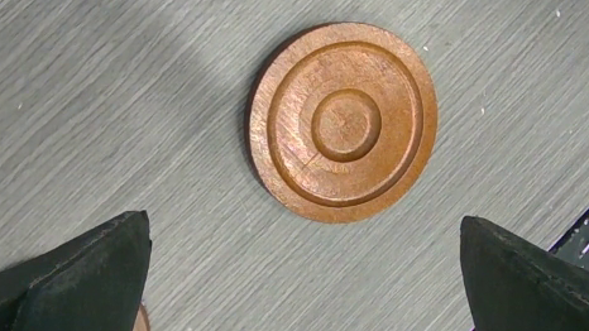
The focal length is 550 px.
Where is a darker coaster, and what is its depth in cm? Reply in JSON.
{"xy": [344, 110], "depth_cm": 29.5}
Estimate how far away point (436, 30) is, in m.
0.312
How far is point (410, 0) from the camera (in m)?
0.303
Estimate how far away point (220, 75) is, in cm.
27.7
